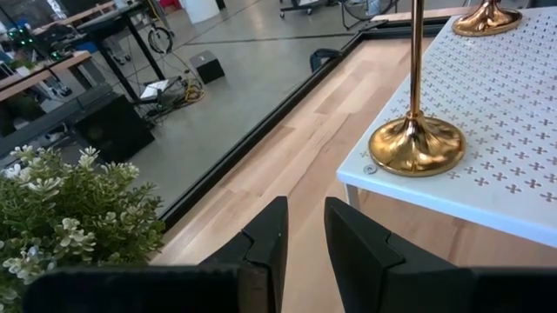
Q: Say someone nudges the plant at pixel x=66, y=196 straight toward the middle of the picture. Would it slide left or right?
A. right
B. left
A: A
Q: To slide the brass holder at pixel x=492, y=20 toward the centre of the photo, which side of it should you push on, left or right?
A. left
B. right
A: B
Q: If a crop mistakenly cut the plant at pixel x=66, y=196 out of the photo, which half was removed, left or right?
A. left
B. right
A: A
